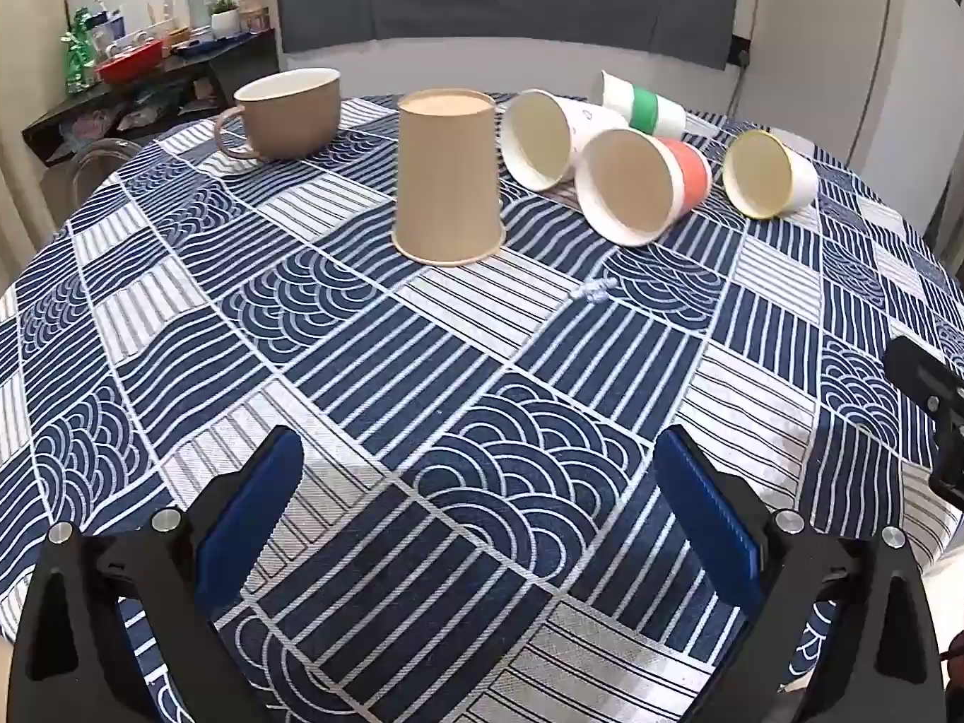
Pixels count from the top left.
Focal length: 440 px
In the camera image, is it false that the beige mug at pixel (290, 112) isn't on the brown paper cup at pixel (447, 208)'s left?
yes
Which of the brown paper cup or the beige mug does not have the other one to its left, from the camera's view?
the beige mug
